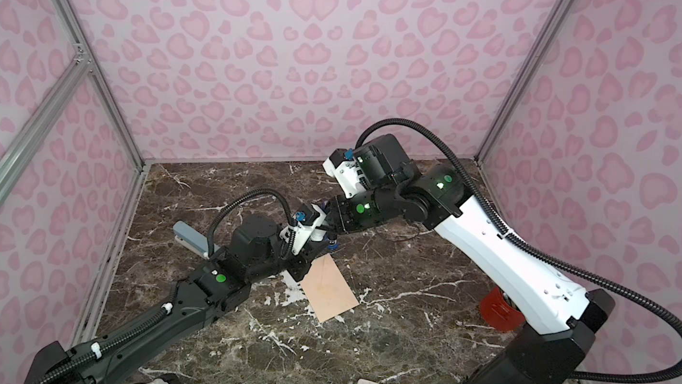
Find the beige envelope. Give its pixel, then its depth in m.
(329, 295), 0.931 m
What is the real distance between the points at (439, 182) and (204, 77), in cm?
78.1
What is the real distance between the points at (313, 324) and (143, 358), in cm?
48.7
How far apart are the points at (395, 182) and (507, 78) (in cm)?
77.8
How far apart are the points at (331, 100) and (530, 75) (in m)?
0.55
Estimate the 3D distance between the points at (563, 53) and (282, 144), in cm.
80.4
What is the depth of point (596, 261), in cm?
82.3
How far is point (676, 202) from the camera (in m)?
0.65
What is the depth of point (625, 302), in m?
0.75
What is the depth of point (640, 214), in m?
0.72
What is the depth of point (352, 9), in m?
0.90
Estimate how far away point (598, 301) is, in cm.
42.5
